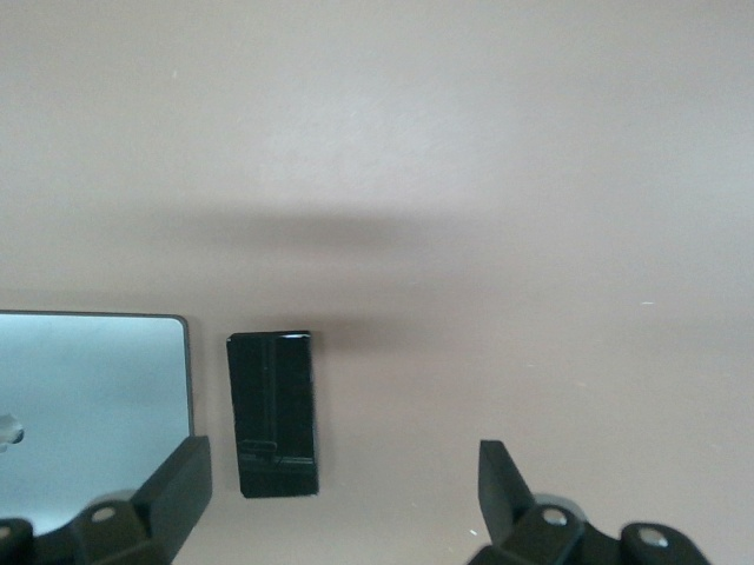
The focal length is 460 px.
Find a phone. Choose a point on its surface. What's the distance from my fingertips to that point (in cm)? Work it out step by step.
Where the fingertips would meet: at (349, 450), depth ≈ 16.4 cm
Phone: at (275, 413), depth ≈ 40.9 cm
Forward = object depth − fingertip depth = 40.9 − 16.4 = 24.5 cm
Right of the fingertips ≈ -8.3 cm
Down from the fingertips ≈ 5.7 cm
Distance = √(forward² + right² + down²) = √(24.5² + (-8.3)² + 5.7²) = 26.5 cm
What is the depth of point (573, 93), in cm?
37.4
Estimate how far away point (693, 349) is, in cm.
43.0
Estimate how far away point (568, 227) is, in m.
0.398
